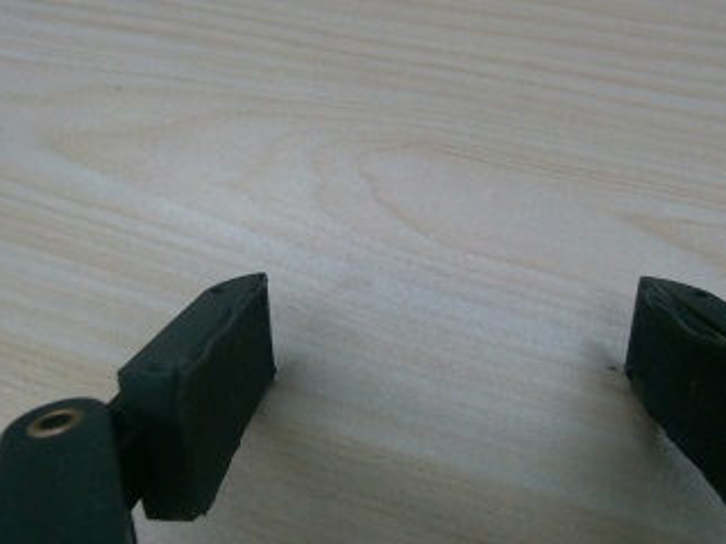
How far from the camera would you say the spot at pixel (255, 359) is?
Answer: about 8.0 centimetres
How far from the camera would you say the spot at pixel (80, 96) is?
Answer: about 15.4 centimetres
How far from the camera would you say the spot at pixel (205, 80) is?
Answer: about 15.3 centimetres
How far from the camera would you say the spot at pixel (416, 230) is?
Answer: about 12.1 centimetres
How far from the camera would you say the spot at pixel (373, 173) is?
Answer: about 13.1 centimetres
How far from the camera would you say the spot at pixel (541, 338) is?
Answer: about 10.5 centimetres
